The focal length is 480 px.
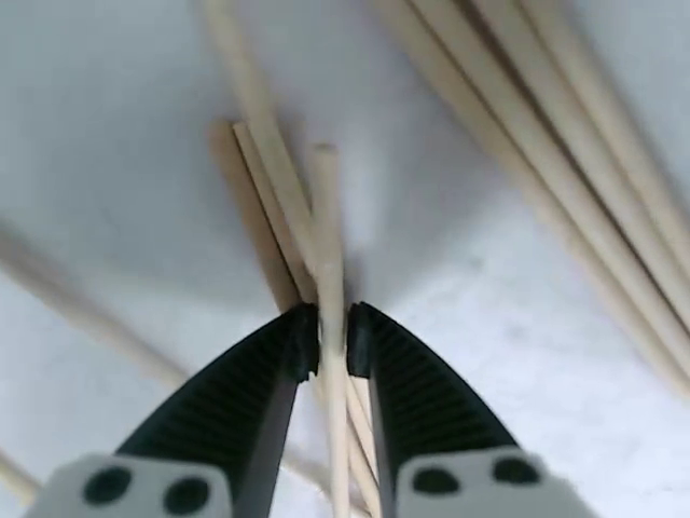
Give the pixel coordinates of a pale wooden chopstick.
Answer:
[326, 216]

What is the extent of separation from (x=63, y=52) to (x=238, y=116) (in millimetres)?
33

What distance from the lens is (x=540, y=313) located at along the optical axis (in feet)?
0.372

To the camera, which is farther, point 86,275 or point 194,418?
point 86,275

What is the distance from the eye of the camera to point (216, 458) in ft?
0.272

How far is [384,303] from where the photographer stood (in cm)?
11.6

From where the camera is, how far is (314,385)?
0.455ft

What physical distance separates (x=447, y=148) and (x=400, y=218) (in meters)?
0.018

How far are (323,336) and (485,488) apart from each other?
60mm

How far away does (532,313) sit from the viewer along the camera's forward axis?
114 mm

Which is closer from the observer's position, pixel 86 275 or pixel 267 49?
pixel 267 49

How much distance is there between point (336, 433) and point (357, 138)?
0.092 meters

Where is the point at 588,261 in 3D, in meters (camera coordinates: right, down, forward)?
(0.050, 0.000, 0.104)

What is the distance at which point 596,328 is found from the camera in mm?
114

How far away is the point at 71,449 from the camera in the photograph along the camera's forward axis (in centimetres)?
15.7

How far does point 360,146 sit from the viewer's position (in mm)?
94

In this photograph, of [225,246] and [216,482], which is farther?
[225,246]

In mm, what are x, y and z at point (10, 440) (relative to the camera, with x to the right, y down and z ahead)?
(-112, 59, 157)
